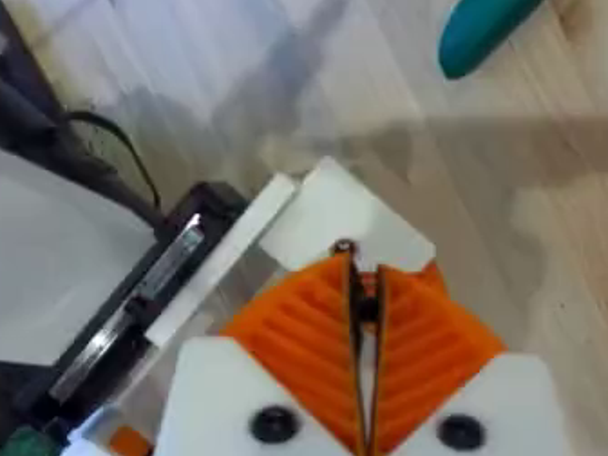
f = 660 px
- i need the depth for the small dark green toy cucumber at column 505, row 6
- It's roughly 344 mm from the lens.
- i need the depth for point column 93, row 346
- It's roughly 225 mm from the lens.
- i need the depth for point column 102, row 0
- It's roughly 412 mm from the lens.
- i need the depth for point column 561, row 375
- It's roughly 392 mm from the lens.
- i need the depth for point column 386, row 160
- It's roughly 394 mm from the lens.
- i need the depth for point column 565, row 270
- It's roughly 384 mm from the lens.
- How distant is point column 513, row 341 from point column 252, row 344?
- Best guess: 275 mm.
